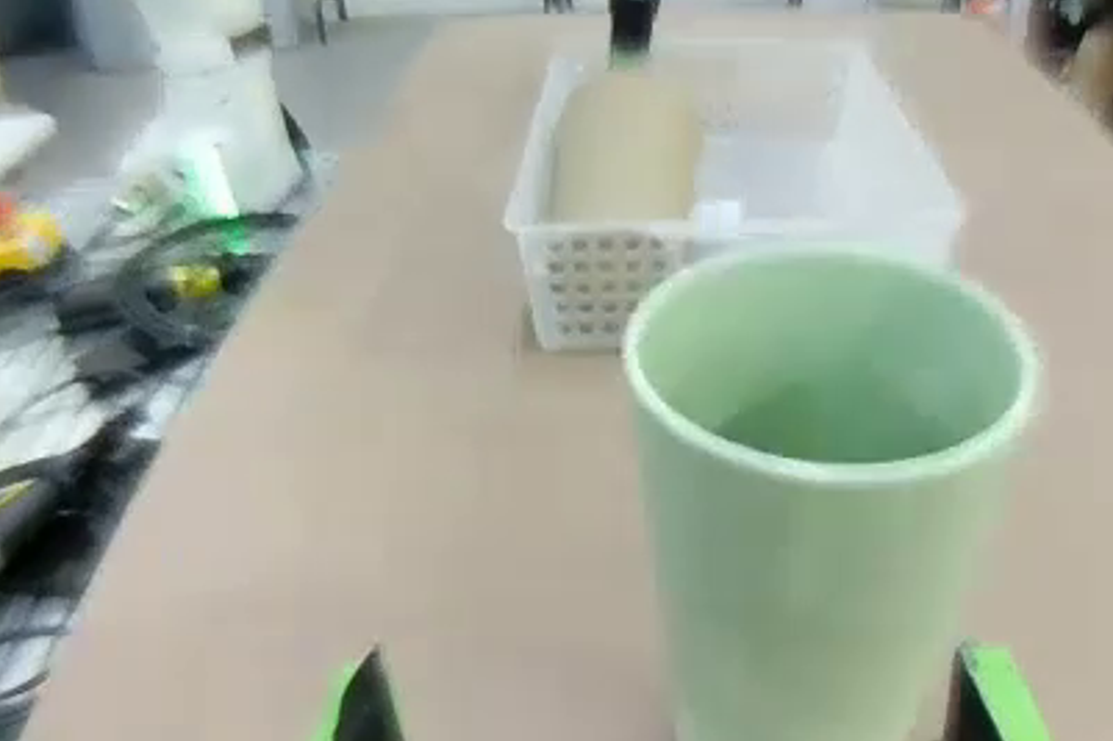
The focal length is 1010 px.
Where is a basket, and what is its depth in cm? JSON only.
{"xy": [811, 156], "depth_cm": 67.9}
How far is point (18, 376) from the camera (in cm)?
73.0
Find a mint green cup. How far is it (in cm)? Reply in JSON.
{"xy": [836, 401], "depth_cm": 25.6}
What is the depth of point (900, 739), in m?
0.26
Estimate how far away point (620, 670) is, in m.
0.33
